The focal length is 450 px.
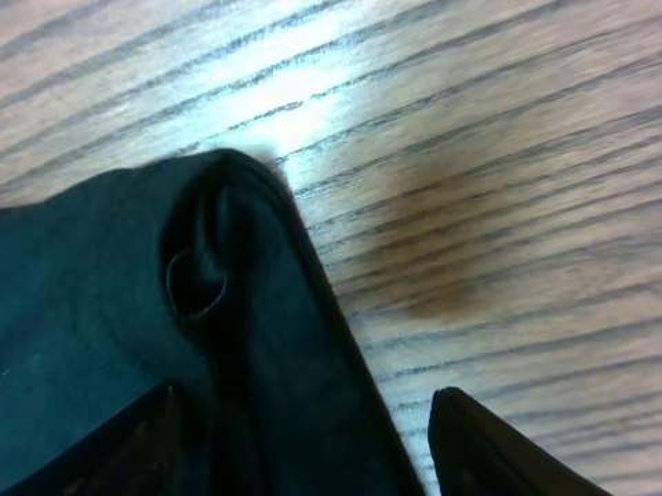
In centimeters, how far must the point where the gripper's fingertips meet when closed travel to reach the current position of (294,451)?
3.7

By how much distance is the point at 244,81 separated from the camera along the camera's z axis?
110 mm

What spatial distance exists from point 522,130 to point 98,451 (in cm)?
10.9

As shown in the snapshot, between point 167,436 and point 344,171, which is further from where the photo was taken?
point 344,171

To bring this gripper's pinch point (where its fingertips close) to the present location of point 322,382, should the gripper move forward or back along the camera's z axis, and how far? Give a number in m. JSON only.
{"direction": "forward", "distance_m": 0.027}

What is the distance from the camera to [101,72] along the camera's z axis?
111 millimetres

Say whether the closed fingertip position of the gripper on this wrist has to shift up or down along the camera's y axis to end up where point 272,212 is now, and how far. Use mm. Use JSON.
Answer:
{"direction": "up", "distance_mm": 43}

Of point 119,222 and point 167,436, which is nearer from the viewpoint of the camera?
point 167,436

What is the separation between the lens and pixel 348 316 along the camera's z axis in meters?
0.121

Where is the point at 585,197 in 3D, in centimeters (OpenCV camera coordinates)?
(6.2, -1.2, 11.3)

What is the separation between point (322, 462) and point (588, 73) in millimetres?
120

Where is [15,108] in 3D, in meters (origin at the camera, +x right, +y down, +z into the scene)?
(-0.084, -0.037, 0.113)

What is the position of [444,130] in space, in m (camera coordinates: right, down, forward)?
(0.028, -0.029, 0.111)

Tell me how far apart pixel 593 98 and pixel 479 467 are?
3.46 inches

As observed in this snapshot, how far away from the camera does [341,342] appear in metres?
0.121

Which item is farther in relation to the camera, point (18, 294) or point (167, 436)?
point (18, 294)

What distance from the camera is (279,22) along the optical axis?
107 millimetres

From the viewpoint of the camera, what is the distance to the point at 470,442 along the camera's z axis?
0.244 feet

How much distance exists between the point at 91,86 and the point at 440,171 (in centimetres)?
9.2

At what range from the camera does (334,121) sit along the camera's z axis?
0.111 m

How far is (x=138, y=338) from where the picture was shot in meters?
0.117

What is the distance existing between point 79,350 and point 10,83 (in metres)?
0.074

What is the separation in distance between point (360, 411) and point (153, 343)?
0.059 m

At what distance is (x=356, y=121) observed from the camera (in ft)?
0.365

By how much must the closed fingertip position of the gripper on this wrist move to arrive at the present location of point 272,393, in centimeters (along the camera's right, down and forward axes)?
(-1.0, 0.5, 2.6)
